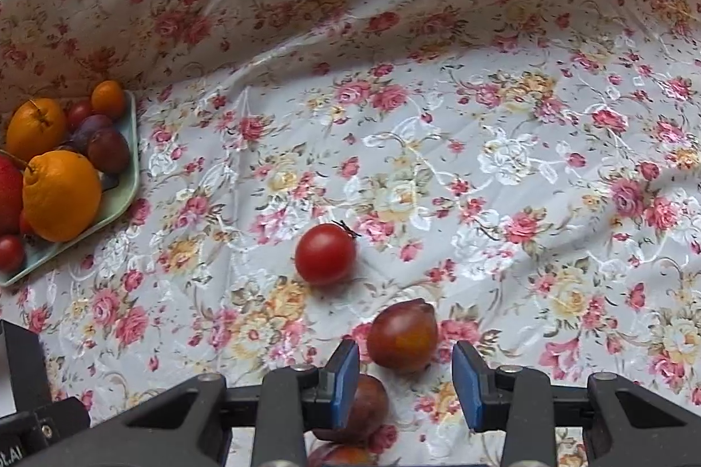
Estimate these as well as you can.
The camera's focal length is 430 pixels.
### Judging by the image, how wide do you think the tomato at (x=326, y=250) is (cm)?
3.3 cm

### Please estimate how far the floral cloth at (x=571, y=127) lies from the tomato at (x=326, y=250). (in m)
0.194 m

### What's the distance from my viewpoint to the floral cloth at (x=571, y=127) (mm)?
285 mm

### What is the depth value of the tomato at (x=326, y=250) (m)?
0.224 m

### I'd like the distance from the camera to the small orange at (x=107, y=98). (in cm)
27.8 cm

